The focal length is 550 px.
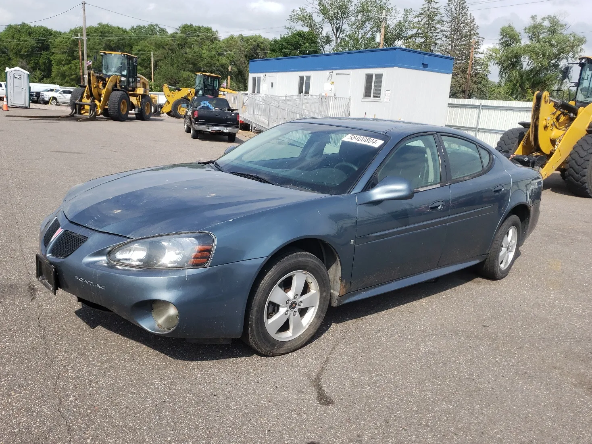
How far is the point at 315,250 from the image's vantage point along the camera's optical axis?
3.77 metres

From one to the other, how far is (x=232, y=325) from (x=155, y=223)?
2.49 ft

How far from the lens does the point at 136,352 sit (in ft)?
11.2

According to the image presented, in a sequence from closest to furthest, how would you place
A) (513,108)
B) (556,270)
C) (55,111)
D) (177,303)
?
1. (177,303)
2. (556,270)
3. (513,108)
4. (55,111)

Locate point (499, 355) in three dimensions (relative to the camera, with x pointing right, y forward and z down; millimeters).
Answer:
(1433, 3893, 939)

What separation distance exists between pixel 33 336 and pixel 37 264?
46 cm

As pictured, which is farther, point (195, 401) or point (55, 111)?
point (55, 111)

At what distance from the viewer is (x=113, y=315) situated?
3.86 meters

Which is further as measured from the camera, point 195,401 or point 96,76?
point 96,76

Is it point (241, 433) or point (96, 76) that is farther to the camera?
point (96, 76)

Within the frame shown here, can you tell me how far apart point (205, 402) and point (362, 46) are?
69.2 meters

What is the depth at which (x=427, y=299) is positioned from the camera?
4.91 meters

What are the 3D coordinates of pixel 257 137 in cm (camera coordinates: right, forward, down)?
(-37, 520, -80)

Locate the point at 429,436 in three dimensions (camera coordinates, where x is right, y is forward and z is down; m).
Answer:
(0.69, 2.87, 1.11)

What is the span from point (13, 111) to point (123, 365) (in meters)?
33.3

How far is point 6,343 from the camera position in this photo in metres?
3.39

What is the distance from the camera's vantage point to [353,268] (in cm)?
387

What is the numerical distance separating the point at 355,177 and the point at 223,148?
14486 mm

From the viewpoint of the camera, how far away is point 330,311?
4402mm

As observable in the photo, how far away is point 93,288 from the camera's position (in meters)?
3.15

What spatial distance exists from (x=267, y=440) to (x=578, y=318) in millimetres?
3269

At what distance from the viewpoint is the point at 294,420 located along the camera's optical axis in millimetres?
2893

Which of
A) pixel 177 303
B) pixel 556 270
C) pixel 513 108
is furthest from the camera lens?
pixel 513 108
